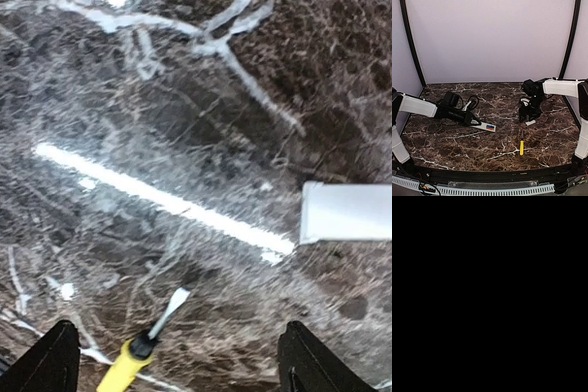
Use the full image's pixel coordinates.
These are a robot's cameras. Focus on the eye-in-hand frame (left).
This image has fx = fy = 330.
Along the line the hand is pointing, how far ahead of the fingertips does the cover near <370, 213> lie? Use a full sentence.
In the pointing direction, the distance still to close between the jaws and the cover near <370, 213> is 39 millimetres.
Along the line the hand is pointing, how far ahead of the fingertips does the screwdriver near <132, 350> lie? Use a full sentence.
In the pointing direction, the distance still to close between the jaws and the screwdriver near <132, 350> is 50 millimetres.
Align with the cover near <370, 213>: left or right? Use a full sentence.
The lateral correction needed for the cover near <370, 213> is to the right.
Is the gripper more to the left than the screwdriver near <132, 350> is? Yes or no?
no
